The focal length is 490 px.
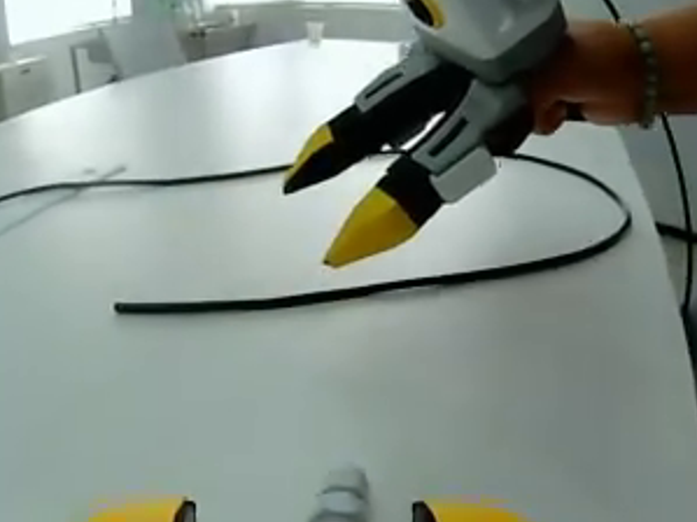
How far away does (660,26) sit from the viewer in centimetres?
21.6

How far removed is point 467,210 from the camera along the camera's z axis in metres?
0.433

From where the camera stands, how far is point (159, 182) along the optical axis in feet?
1.580

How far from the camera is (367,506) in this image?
183 millimetres

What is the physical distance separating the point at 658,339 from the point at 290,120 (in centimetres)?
58.2

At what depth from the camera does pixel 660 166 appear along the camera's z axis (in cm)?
198.1

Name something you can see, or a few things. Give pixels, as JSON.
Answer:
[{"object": "cable gland", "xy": [339, 506]}]

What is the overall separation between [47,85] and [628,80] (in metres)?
3.946

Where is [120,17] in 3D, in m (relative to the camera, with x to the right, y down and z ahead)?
(-1.728, -1.938, 3.209)

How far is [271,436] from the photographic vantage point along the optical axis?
0.214 m

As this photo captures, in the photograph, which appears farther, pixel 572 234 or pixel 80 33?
pixel 80 33

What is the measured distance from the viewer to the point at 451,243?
38.1 centimetres

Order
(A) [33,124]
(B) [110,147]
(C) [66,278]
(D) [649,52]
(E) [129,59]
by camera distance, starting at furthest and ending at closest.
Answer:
(E) [129,59] > (A) [33,124] > (B) [110,147] > (C) [66,278] > (D) [649,52]

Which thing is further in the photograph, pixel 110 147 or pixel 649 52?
pixel 110 147

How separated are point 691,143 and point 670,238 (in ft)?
1.595

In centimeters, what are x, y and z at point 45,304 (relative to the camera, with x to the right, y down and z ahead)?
(-21.0, 2.8, 29.5)

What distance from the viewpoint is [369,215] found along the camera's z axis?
247 millimetres

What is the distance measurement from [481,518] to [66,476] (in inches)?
7.22
